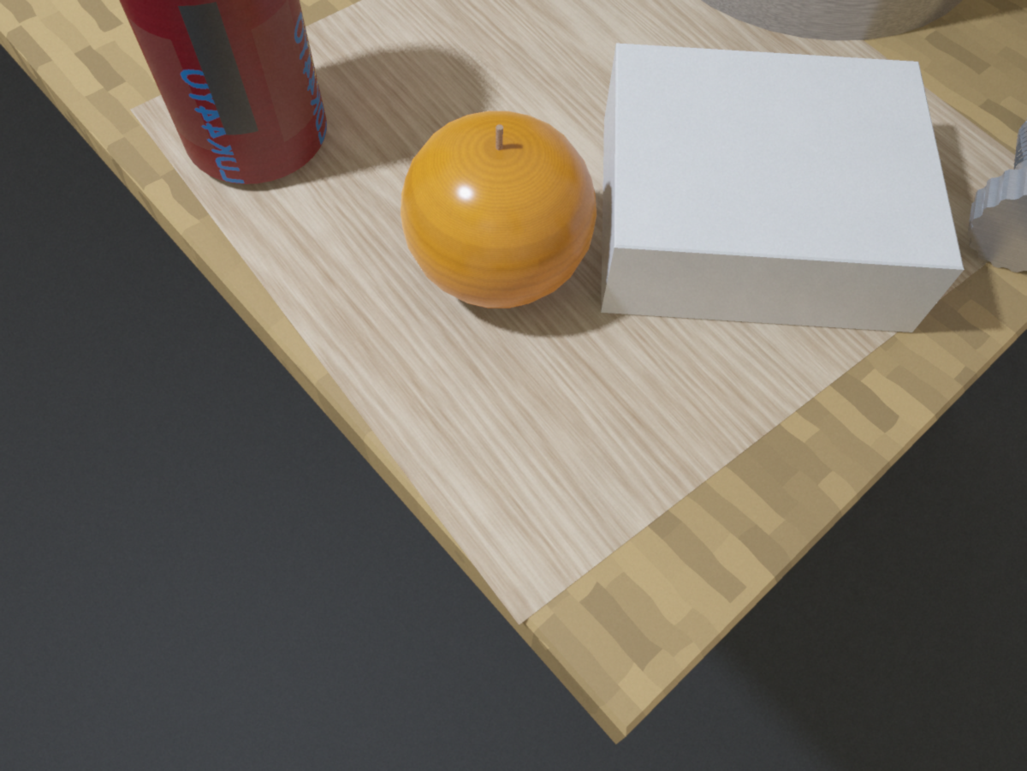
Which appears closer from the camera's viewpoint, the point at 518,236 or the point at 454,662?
the point at 518,236

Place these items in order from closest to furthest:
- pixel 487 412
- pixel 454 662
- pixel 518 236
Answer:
pixel 518 236
pixel 487 412
pixel 454 662

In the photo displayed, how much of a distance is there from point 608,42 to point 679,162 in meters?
0.132

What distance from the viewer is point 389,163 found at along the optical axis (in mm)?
405

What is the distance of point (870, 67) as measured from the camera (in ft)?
1.228

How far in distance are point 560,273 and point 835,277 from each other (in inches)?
4.19

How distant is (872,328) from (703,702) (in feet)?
2.200

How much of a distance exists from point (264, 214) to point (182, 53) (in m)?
0.081

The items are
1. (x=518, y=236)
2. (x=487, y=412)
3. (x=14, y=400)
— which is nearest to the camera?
(x=518, y=236)

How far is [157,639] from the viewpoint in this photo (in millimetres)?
946

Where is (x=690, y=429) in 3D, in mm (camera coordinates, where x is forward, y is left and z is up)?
(344, -70, -17)

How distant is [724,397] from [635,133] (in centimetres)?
11.3

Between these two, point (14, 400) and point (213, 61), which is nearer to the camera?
point (213, 61)

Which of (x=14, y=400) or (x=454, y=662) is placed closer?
(x=454, y=662)

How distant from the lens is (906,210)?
33.8cm

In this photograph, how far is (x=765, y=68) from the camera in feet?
1.223

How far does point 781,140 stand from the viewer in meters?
0.354

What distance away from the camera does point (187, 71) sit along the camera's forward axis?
33.3 centimetres

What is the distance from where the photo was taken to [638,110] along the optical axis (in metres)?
0.359

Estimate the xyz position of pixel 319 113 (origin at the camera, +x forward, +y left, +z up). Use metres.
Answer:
(0.390, 0.087, 0.122)

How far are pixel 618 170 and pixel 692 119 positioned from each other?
0.139 ft

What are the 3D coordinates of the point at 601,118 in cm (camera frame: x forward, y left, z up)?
(42.0, -4.2, 12.9)

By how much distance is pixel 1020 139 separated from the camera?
389mm
